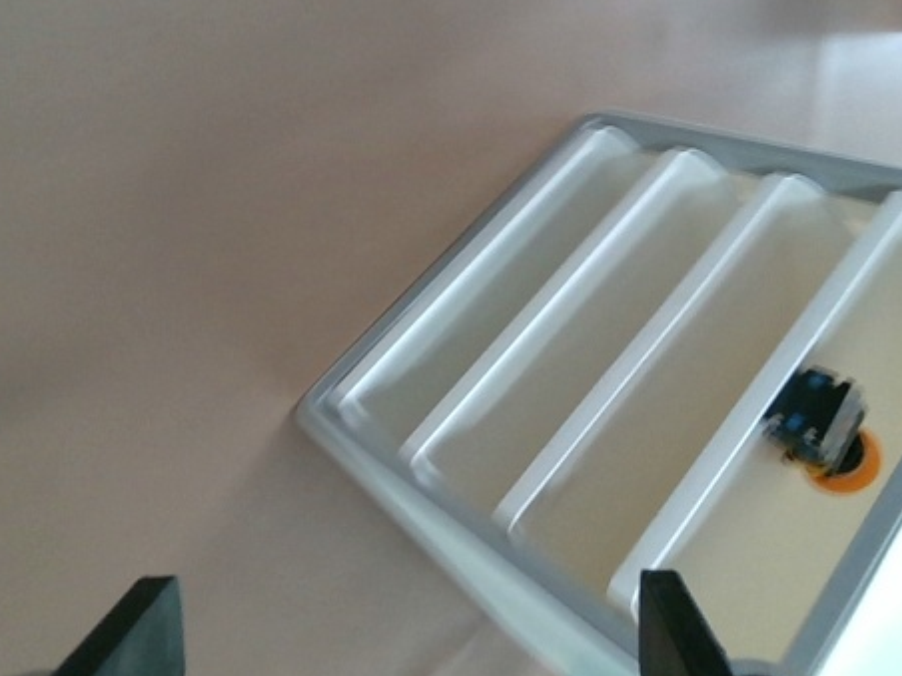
Query: whats the distance gripper tips -> the dark handle located at (821, 427)
[cm] Tell me briefly.
Result: Roughly 23.8 centimetres.
